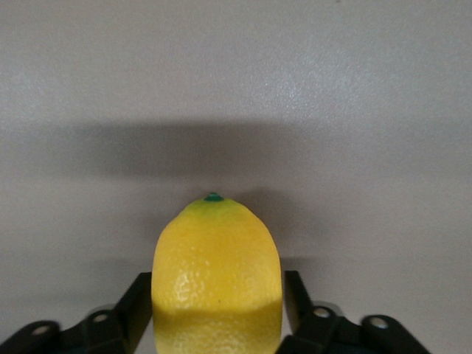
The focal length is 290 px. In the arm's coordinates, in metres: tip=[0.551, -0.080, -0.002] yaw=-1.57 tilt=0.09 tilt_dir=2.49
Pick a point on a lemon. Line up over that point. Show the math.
Lemon: pixel (217, 284)
Spot straight below the gripper: (219, 278)
Error right in the picture ~ 0.005 m
Error up in the picture ~ 0.028 m, ignoring height (the point only appears below the landing spot because of the viewpoint)
Picture right, in the arm's axes = (cos(yaw), sin(yaw)) = (cos(-1.57), sin(-1.57)) = (0.001, -1.000)
Picture up, in the arm's axes = (-sin(yaw), cos(yaw)) = (1.000, 0.001)
Move = error right * picture right + error up * picture up = 0.005 * (0.001, -1.000) + 0.028 * (1.000, 0.001) = (0.028, -0.005) m
Goal = tip + move = (0.551, -0.080) + (0.028, -0.005) = (0.579, -0.085) m
Length of the move = sqrt(0.028**2 + (-0.005)**2) = 0.028 m
Lined up before the move (within 0.02 m)? 0.028 >= 0.02, so no
